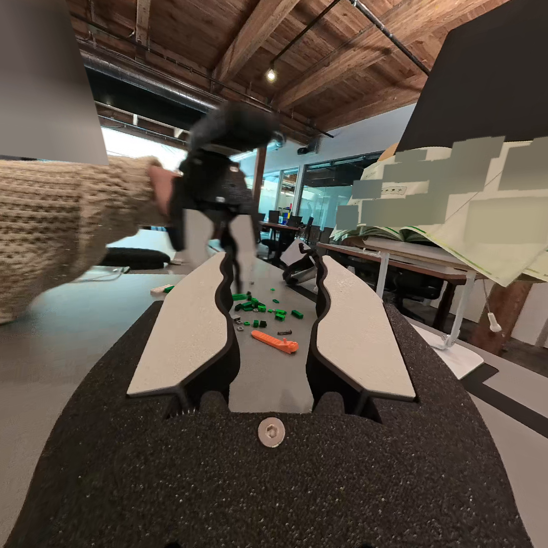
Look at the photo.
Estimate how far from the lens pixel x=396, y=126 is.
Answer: 395.0 centimeters
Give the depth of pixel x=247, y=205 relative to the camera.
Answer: 26.0 centimeters
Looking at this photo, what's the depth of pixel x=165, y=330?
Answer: 7.8 centimeters
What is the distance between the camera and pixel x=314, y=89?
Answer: 377.8 centimeters
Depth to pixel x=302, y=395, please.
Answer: 23.9 centimeters
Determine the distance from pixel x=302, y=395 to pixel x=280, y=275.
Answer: 52.4 centimeters
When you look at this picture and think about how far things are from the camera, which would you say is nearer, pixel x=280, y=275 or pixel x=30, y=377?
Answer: pixel x=30, y=377
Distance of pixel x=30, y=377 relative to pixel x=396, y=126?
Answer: 513.2 centimeters
